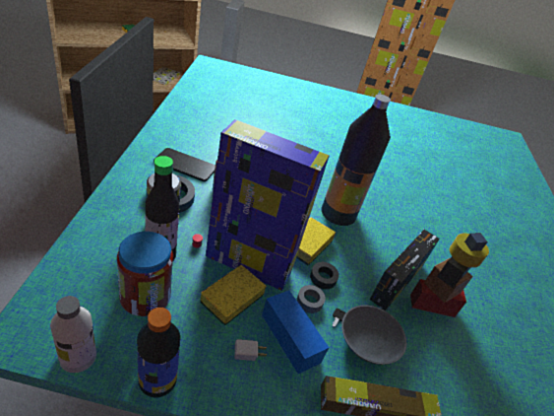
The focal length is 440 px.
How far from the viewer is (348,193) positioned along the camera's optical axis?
3.226ft

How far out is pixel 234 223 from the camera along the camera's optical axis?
0.809 metres

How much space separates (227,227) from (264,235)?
0.242 feet

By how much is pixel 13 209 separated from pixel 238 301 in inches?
70.00

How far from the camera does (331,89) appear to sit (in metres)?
1.585

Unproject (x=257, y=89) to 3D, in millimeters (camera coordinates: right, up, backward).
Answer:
(-66, 398, -1480)

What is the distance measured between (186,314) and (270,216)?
232 mm

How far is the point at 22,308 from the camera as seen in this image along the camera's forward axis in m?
0.735

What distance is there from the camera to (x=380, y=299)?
2.873 ft

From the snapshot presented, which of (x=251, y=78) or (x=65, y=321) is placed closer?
(x=65, y=321)

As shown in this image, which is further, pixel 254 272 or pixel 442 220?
pixel 442 220

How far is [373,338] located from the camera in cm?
82.4

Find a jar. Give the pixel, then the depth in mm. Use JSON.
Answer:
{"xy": [145, 272], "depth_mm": 691}

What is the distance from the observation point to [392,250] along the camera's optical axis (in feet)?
3.333

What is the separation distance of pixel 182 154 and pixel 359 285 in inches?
21.49

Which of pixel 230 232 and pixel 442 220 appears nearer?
pixel 230 232

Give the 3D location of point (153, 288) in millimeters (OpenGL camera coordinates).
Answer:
(-203, -131, -718)

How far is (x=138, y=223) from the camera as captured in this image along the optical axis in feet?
3.044

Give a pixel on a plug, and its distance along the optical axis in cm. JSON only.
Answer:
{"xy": [247, 350], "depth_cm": 73.7}

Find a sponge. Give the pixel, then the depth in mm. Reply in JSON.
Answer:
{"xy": [232, 294], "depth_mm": 804}
